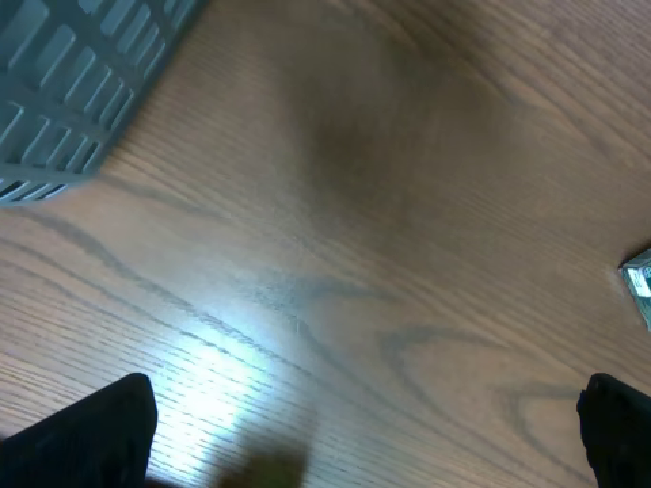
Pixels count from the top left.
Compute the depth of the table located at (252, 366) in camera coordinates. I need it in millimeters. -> 332
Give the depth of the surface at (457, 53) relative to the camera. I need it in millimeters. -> 338
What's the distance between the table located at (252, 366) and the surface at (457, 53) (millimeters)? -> 288
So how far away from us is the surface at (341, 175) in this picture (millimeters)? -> 334
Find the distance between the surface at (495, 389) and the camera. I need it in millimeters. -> 344
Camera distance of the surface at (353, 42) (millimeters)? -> 332
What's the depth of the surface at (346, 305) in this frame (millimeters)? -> 336
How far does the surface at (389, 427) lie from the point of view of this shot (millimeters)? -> 339
